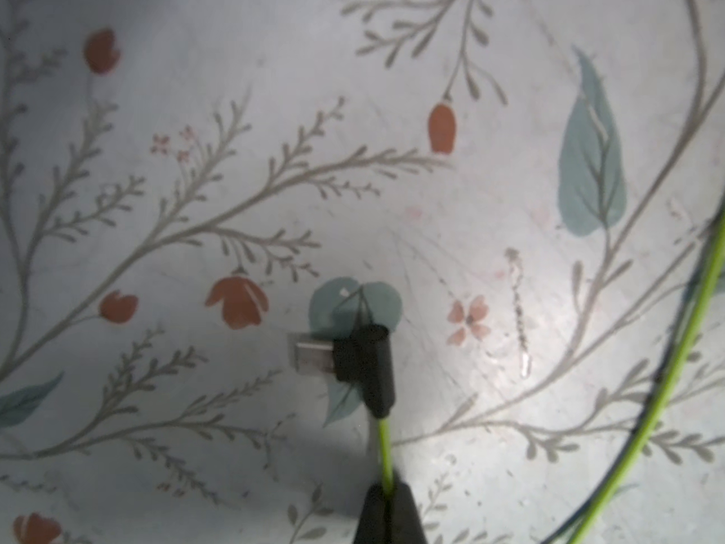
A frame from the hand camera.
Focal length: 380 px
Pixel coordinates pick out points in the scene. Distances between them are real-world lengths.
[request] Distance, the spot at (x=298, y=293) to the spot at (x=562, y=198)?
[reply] 2.3in
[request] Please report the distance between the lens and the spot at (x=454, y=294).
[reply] 3.2in
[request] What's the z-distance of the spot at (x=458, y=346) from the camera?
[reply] 3.3in
